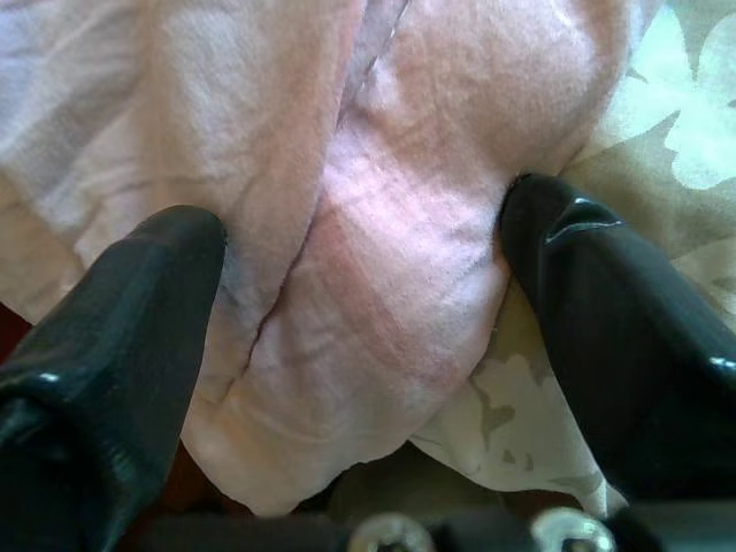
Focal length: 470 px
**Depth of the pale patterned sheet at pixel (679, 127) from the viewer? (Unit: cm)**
8.9

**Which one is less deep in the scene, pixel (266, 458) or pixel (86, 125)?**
pixel (86, 125)

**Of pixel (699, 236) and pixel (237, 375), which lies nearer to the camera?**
pixel (699, 236)

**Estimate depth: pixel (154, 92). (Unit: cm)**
9.0

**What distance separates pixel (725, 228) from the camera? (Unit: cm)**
8.5

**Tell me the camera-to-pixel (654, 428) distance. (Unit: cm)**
6.0

